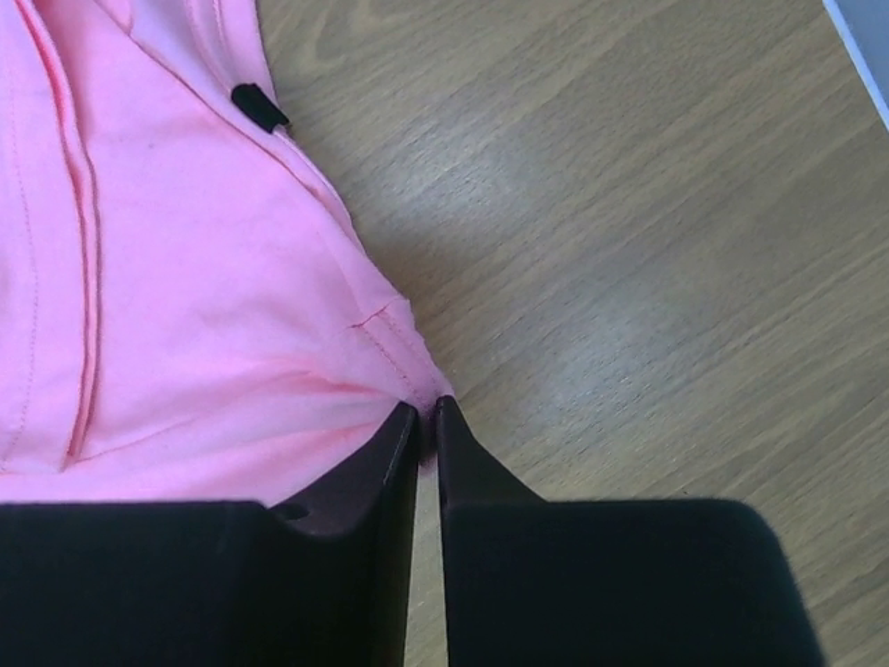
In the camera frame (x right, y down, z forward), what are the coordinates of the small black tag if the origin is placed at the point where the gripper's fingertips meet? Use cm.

(-5.7, -9.5, 2.2)

